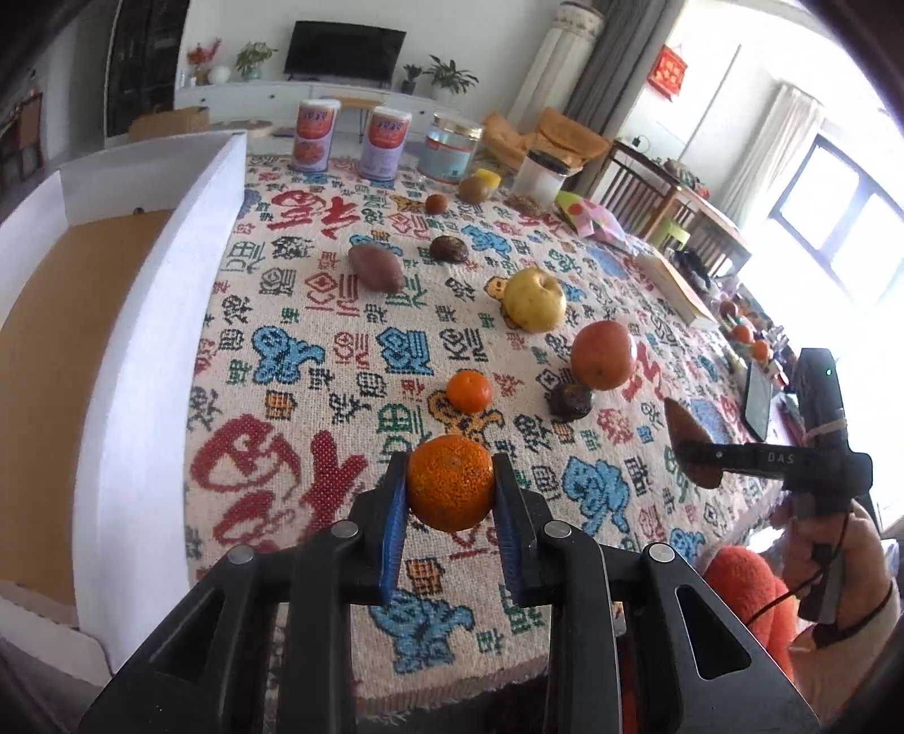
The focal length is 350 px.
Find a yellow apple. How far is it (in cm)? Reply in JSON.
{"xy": [534, 300], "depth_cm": 32.6}
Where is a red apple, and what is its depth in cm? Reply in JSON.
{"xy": [602, 356], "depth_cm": 29.6}
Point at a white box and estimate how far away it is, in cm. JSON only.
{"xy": [159, 317], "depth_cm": 14.0}
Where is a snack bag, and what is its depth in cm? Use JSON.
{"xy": [591, 218], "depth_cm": 58.0}
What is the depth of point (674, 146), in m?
1.95
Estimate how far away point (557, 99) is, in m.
2.01
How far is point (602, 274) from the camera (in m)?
0.53
